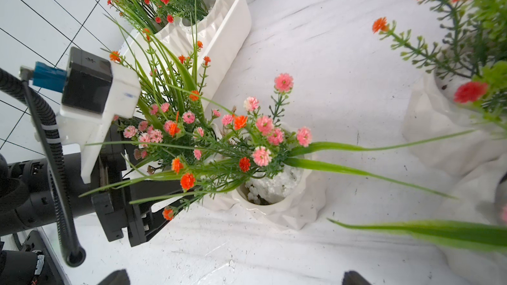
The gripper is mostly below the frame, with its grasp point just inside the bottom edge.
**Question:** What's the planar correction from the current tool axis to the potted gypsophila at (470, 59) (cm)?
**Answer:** right: 14.8, up: 7.9

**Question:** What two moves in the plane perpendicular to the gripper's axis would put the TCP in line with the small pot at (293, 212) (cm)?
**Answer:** right: 5.0, down: 3.5

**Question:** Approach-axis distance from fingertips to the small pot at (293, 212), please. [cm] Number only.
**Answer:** 8.7

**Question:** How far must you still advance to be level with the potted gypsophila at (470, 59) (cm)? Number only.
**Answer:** 8.6

